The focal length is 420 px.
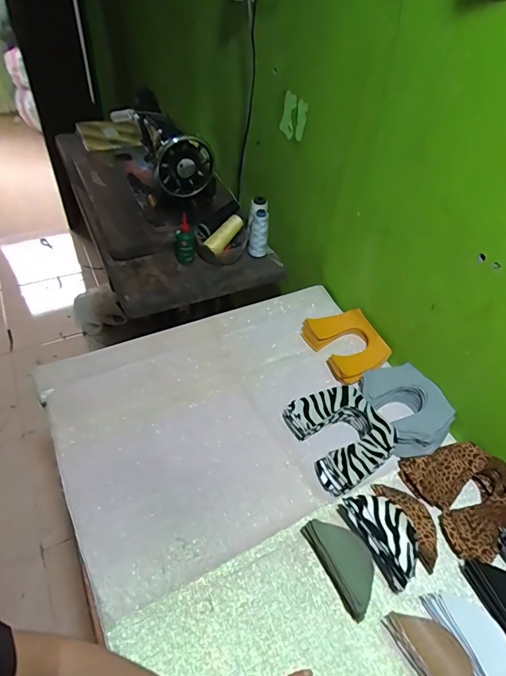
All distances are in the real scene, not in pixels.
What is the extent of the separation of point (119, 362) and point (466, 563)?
0.62m

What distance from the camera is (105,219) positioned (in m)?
1.02

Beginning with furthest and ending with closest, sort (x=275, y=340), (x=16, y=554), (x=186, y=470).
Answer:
(x=16, y=554), (x=275, y=340), (x=186, y=470)

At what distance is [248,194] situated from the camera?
1.12 m

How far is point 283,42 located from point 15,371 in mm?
1383

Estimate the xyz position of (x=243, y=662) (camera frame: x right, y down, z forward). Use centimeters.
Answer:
(-1.1, 38.2, 49.5)

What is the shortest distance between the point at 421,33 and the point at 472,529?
681 millimetres

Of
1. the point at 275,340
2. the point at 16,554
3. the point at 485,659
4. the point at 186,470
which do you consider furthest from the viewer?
the point at 16,554

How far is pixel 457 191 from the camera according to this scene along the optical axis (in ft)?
1.88

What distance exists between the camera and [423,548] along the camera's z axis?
58.1 centimetres

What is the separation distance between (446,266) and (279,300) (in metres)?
0.36

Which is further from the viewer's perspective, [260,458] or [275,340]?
[275,340]

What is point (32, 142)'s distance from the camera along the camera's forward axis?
217.6 cm

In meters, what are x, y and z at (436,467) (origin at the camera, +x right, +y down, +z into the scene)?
(0.284, 0.200, 0.650)

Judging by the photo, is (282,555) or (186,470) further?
(186,470)

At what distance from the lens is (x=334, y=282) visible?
91.5 cm

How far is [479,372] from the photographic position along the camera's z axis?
630 mm

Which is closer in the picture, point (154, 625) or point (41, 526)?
point (154, 625)

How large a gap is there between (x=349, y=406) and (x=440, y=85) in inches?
18.97

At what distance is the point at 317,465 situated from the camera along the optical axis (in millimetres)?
653

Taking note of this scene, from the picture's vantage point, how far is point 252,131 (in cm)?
98.1

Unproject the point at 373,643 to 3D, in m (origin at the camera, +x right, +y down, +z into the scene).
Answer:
(0.147, 0.372, 0.511)

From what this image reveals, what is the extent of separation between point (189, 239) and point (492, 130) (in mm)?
594
